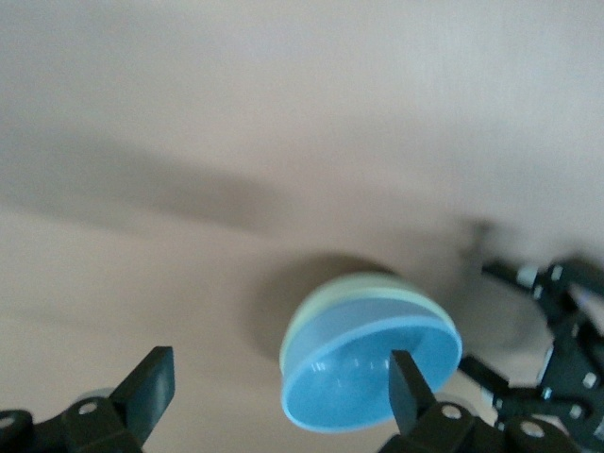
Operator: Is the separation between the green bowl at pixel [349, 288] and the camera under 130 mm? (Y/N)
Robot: N.
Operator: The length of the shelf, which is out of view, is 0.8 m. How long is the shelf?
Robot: 0.8 m
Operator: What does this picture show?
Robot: A blue bowl sits nested with a pale green one on a plain, light surface, with black robot parts near the edges of the view.
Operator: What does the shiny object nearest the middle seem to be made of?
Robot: It looks like smooth plastic.
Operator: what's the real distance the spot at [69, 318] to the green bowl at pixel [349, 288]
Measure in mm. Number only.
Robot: 244
